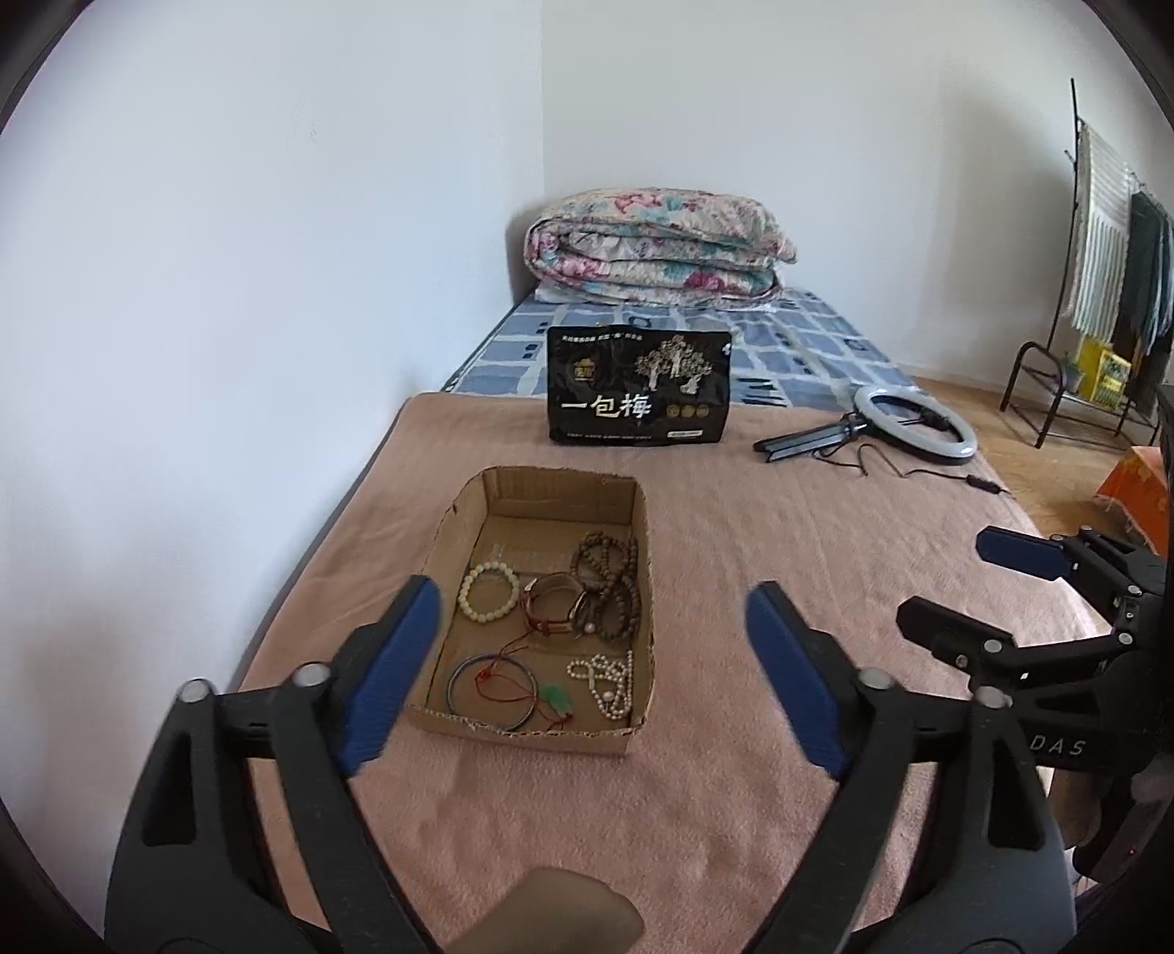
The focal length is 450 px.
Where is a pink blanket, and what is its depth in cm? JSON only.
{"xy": [698, 826], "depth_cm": 22.3}
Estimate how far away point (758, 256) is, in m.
1.064
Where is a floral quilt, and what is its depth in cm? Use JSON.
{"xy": [658, 246], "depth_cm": 109.5}
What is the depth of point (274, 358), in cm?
36.9
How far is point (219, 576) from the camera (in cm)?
29.8
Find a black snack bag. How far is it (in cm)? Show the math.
Position in the image: (617, 382)
Endpoints: (548, 383), (729, 388)
Size in pixels = √((729 - 548)² + (388 - 383)²) = 181 px
Physical size ≈ 23.2 cm
Depth = focal length × physical size / size in pixels = 450 × 23.2 / 181 = 57.7 cm
